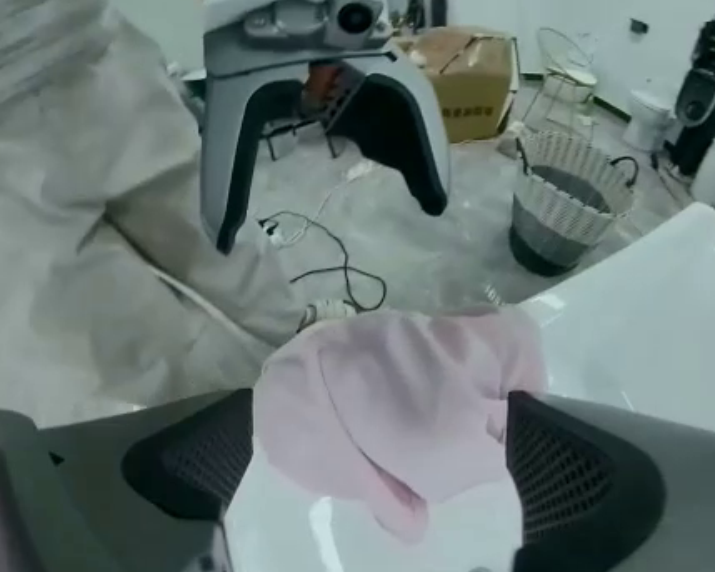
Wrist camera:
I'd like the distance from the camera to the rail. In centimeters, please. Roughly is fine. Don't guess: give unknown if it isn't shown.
unknown

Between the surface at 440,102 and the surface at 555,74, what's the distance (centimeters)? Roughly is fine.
94

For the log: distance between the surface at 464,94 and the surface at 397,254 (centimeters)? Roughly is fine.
105

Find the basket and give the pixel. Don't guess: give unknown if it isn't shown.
574,204

